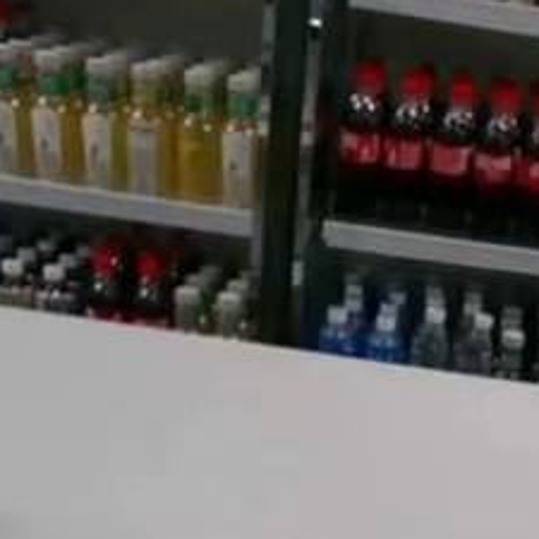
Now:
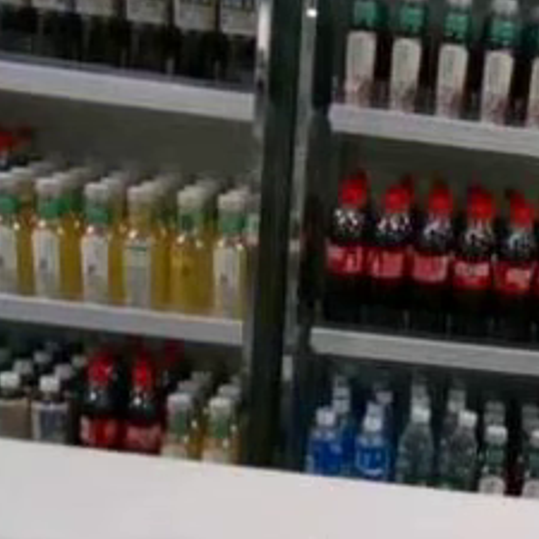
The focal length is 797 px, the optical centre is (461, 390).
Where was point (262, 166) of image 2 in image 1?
[274, 46]
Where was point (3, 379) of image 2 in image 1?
[6, 266]
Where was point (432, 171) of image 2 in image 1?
[454, 56]
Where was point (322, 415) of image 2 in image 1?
[333, 313]
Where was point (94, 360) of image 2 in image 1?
[99, 249]
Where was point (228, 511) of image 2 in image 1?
[230, 384]
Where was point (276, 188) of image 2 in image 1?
[289, 71]
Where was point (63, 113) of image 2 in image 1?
out of view
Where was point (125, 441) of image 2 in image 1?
hidden
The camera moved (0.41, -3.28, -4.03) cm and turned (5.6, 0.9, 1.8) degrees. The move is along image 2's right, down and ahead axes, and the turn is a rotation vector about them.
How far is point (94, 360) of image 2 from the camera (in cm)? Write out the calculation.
Match in image 1: (99, 249)
Lens distortion: small
Corrected for the turn = (99, 249) rotated by (-5.6, -0.9, -1.8) degrees = (85, 339)
Shift in y = 339 - 360 = -21 px
Pixels from centre = 339 - 390 = -51 px
Depth = (focal length · move down - pixels from centre · move ahead) / shift = (797 · (-3.28) - (-51) · (-4.03)) / (-21) = (-2614.16 - 205.53) / (-21) = -2819.69 / (-21) = 134.3 cm
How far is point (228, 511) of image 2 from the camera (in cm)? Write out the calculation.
Match in image 1: (230, 384)
Lens distortion: small
Corrected for the turn = (230, 384) rotated by (-5.6, -0.9, -1.8) degrees = (216, 470)
Shift in y = 470 - 511 = -41 px
Pixels from centre = 470 - 390 = 80 px
Depth = (focal length · move down - pixels from centre · move ahead) / shift = (797 · (-3.28) - 80 · (-4.03)) / (-41) = (-2614.16 - (-322.4)) / (-41) = -2291.76 / (-41) = 55.9 cm
